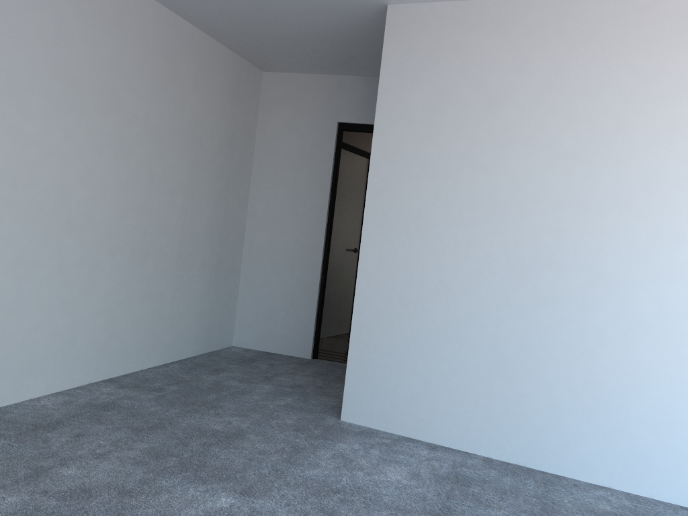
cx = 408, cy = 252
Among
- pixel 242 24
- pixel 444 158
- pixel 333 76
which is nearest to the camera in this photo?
pixel 444 158

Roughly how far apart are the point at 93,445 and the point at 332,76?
11.6ft

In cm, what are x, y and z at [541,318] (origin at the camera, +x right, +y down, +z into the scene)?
(70, 35, 311)

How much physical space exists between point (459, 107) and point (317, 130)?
2.19 metres

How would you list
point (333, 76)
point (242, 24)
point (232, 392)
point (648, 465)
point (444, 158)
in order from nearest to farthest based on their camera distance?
point (648, 465) < point (444, 158) < point (232, 392) < point (242, 24) < point (333, 76)

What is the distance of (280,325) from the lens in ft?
17.3

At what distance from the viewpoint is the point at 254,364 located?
15.5 ft

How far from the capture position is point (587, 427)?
301 cm

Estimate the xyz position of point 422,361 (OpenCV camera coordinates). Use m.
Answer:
(0.08, 0.62, 3.36)

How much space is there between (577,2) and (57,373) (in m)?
3.58

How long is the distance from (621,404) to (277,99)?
388cm

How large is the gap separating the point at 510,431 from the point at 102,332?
8.54 ft

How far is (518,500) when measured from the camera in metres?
2.68

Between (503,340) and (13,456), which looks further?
(503,340)

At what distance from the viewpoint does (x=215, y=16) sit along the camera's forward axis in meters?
4.06

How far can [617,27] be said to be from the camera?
3.02 meters

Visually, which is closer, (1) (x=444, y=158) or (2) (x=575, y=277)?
(2) (x=575, y=277)

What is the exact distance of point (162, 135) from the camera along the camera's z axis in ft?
13.5

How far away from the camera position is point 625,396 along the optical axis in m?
2.94

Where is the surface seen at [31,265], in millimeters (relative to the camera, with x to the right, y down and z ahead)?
(-2038, 73, 3194)

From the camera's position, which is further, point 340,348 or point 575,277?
point 340,348

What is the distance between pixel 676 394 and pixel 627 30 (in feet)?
5.98

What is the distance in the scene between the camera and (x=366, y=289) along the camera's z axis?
3511 millimetres
